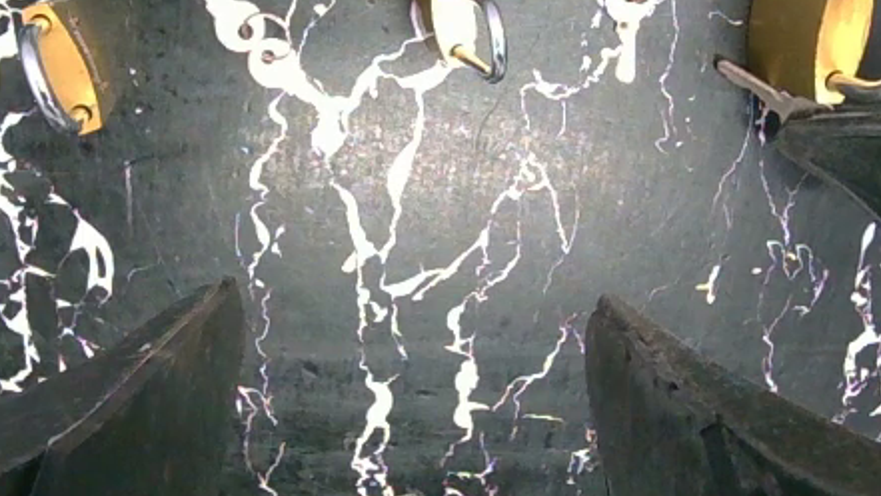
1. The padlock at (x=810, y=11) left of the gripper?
no
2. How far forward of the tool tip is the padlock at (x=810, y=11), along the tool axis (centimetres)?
13.6 cm
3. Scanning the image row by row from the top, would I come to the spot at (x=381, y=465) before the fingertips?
no
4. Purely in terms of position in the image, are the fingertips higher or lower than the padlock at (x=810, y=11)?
lower
